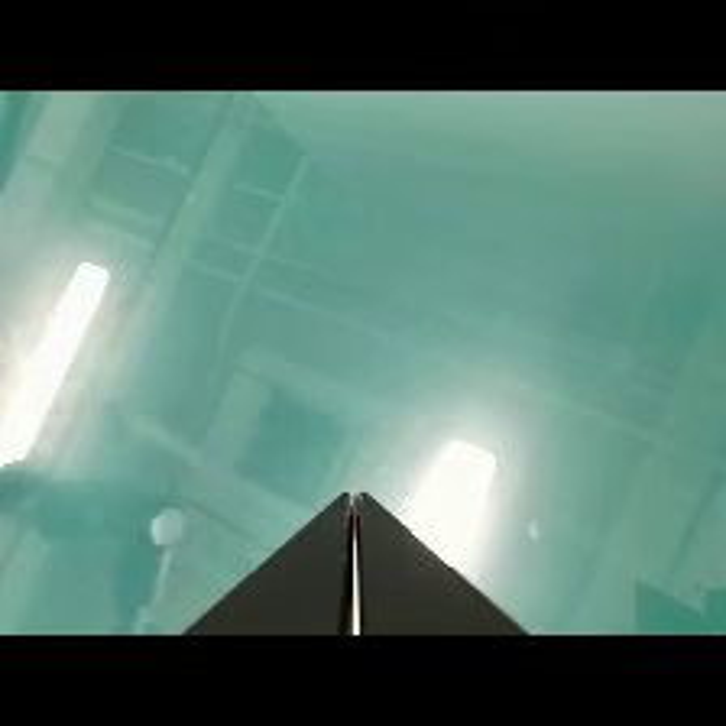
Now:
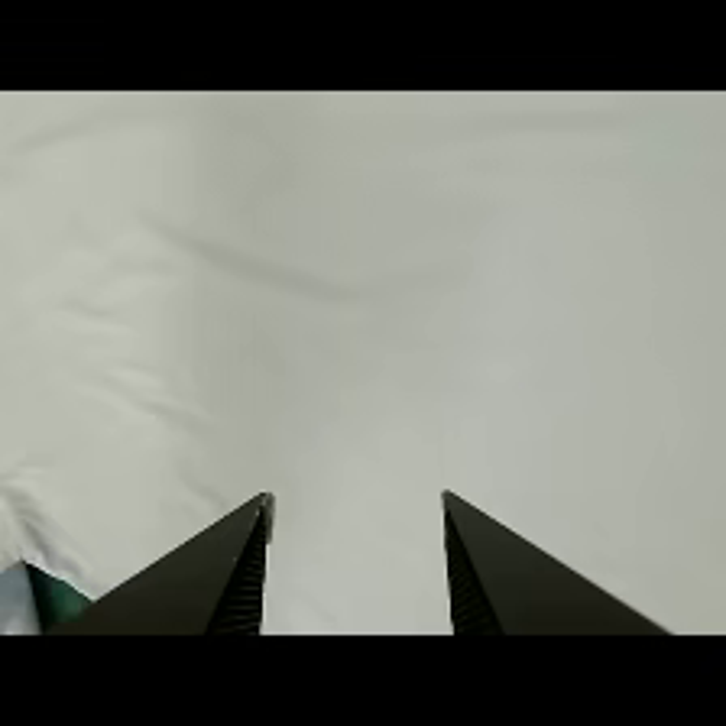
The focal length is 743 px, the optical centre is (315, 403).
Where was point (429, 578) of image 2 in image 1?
out of view
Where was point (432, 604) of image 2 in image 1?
out of view
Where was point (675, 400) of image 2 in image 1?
out of view
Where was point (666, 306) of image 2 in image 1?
out of view
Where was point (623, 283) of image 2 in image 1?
out of view
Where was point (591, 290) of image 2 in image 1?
out of view
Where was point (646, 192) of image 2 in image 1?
out of view
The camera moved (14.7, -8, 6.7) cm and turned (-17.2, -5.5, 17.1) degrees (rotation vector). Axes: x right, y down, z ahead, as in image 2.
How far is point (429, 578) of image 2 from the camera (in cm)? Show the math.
Match in image 1: out of view, so can't triangulate
Estimated depth ≈ 38.9 cm
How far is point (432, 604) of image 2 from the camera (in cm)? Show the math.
Match in image 1: out of view, so can't triangulate
Estimated depth ≈ 39.1 cm
